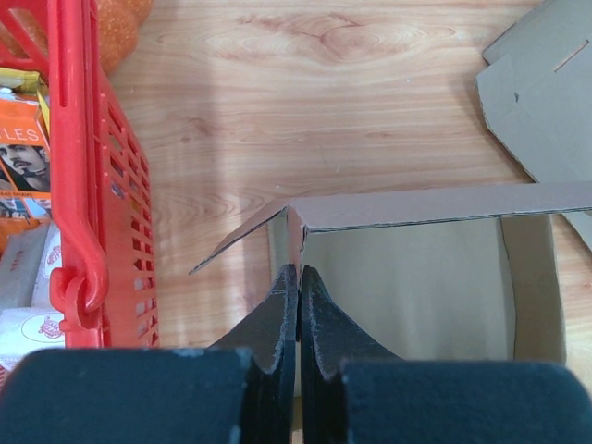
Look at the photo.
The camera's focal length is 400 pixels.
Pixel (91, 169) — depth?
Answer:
16.0 cm
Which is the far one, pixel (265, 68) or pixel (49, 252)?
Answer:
pixel (265, 68)
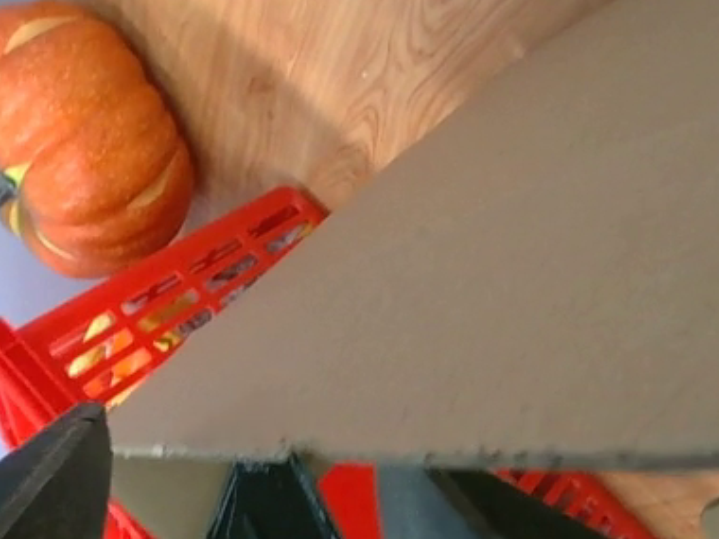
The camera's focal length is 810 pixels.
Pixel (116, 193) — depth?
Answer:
55.2 cm
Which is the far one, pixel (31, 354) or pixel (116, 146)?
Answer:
pixel (116, 146)
